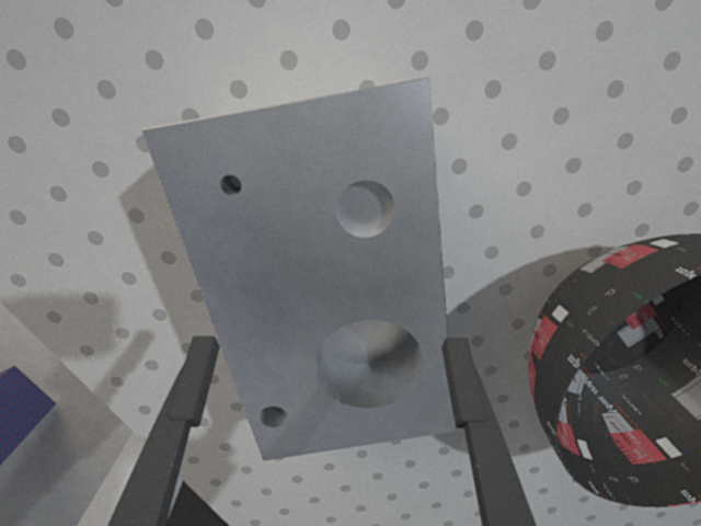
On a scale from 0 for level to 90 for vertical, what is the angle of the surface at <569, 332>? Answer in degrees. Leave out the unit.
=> 84
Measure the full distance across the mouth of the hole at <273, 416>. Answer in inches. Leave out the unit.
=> 0.6
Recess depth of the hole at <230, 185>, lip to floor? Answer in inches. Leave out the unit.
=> 0.6
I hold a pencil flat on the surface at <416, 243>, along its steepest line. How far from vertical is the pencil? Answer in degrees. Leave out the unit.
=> 90
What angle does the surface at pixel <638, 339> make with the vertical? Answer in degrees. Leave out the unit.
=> 90
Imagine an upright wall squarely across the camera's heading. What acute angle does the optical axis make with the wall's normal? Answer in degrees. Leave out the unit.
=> 66
